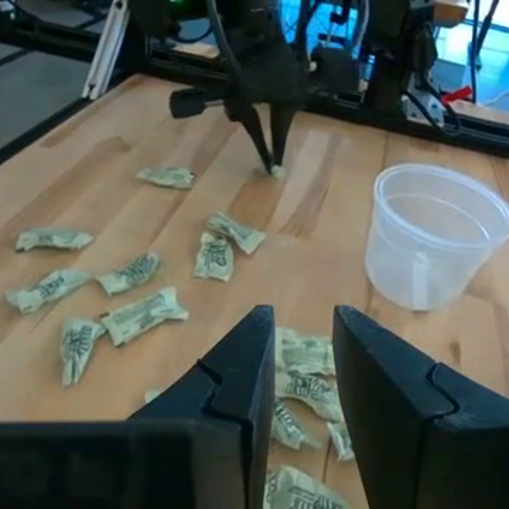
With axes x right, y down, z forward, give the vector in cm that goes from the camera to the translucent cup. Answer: 15.1, -2.7, 39.8
